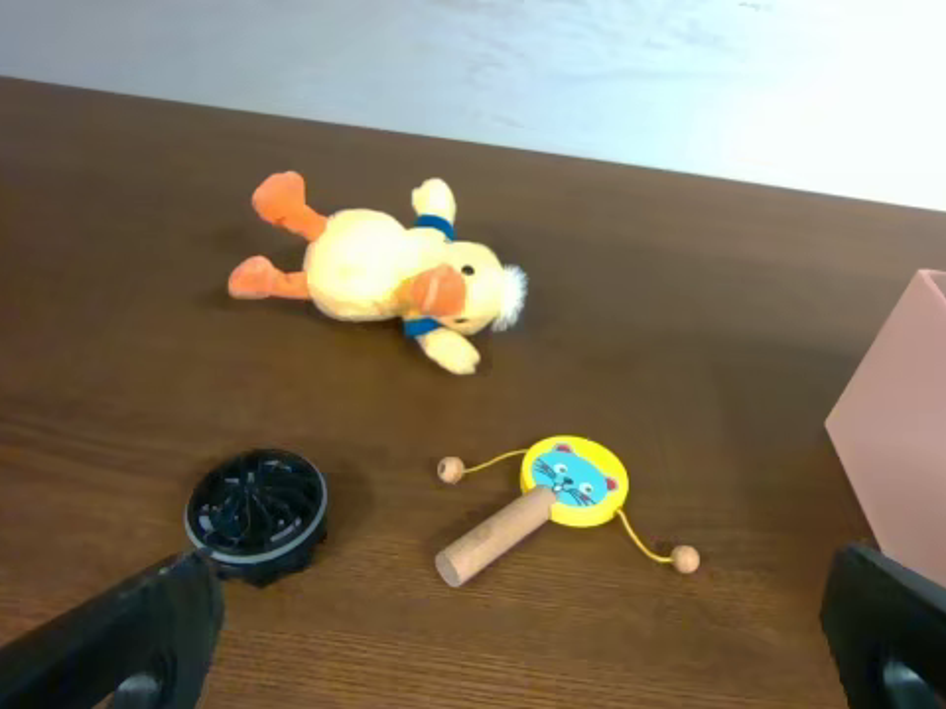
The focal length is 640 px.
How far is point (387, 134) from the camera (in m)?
0.586
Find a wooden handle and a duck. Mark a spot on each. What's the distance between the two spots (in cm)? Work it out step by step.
Wooden handle: at (481, 544), depth ≈ 25.1 cm
Duck: at (387, 272), depth ≈ 33.7 cm
Gap across the image ≈ 13.0 cm
Depth gap = 33.7 - 25.1 = 8.6 cm
Total distance = √(gap across the image² + depth gap²) = √(13.0² + 8.6²) = 15.6 cm
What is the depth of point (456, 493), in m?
0.287
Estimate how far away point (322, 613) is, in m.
0.237
